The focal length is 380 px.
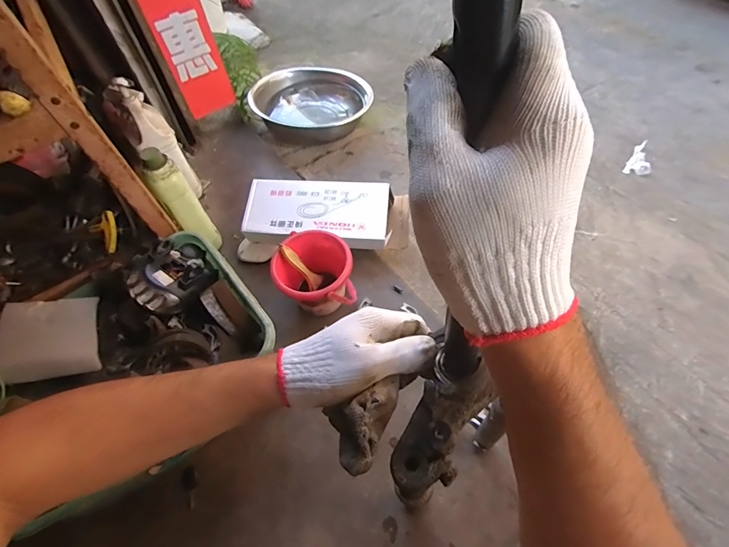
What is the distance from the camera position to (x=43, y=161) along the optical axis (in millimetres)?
839

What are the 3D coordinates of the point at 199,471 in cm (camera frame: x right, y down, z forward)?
(-28.0, 33.5, 64.4)

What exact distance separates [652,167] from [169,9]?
1.54 m

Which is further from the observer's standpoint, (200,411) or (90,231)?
(90,231)

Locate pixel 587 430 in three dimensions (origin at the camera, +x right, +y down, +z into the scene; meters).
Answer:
(0.092, 0.065, 0.157)

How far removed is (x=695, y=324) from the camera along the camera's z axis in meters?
0.84

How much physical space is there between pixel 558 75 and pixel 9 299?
2.971 ft

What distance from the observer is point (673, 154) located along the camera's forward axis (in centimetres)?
135.0

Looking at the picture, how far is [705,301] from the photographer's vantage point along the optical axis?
2.960 ft

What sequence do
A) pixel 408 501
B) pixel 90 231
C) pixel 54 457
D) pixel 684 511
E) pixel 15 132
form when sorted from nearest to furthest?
pixel 54 457 → pixel 408 501 → pixel 15 132 → pixel 684 511 → pixel 90 231

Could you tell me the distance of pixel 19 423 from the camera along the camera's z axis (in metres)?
0.27

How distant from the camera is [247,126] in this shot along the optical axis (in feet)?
3.88

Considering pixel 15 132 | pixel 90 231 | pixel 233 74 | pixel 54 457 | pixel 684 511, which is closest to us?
pixel 54 457

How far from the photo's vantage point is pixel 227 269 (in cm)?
69.4

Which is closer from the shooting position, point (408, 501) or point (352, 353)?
point (352, 353)

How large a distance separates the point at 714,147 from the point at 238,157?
5.418ft

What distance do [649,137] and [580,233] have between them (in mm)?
757

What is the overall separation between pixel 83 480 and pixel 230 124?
3.525 ft

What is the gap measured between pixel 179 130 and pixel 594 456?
119.4cm

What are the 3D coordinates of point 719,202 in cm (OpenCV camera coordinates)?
(114.7, -22.9, 122.9)

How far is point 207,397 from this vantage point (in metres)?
0.29

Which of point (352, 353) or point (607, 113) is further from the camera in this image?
point (607, 113)

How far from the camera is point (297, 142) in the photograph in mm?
1155
